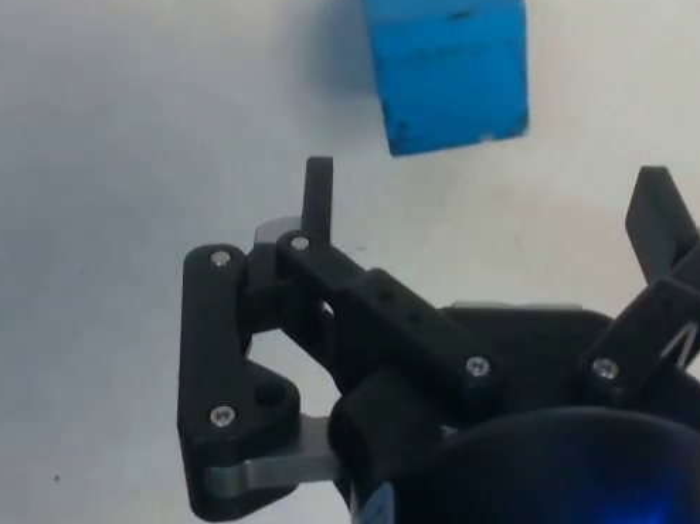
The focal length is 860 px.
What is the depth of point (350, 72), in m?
0.34
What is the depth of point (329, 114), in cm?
34.7
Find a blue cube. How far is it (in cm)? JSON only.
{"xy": [445, 50], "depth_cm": 27.9}
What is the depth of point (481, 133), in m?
0.30
